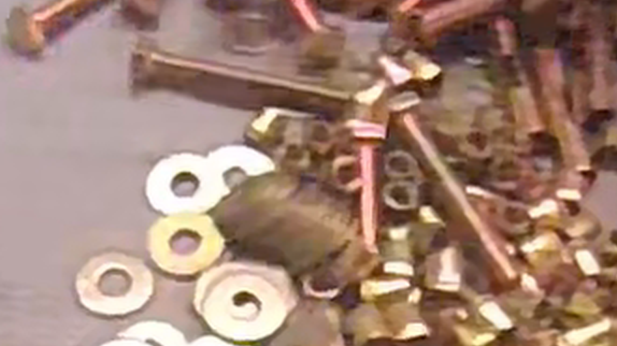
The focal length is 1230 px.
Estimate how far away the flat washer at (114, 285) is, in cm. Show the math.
Endpoints: (73, 285), (154, 285)
True span ≈ 2.2 cm
Span in the image = 154 - 73 = 81 px
Distance = focal length * true span / span in the image = 1230 * 2.2 / 81 = 33.4 cm
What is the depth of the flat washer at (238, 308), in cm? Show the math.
Endpoints: (192, 302), (296, 302)
True span ≈ 2.7 cm
Span in the image = 296 - 192 = 104 px
Distance = focal length * true span / span in the image = 1230 * 2.7 / 104 = 31.9 cm
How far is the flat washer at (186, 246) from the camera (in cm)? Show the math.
Endpoints: (146, 247), (225, 247)
True span ≈ 2.1 cm
Span in the image = 225 - 146 = 79 px
Distance = focal length * true span / span in the image = 1230 * 2.1 / 79 = 32.7 cm
